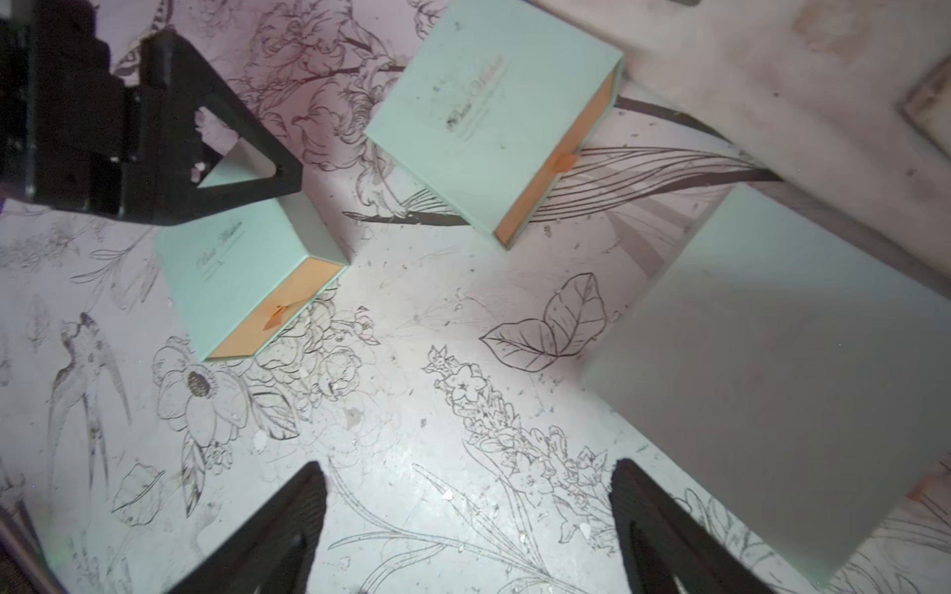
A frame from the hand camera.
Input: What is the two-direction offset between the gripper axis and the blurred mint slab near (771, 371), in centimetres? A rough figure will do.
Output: 10cm to the right / 1cm up.
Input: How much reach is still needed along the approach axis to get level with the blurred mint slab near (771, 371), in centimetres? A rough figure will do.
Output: About 3cm.
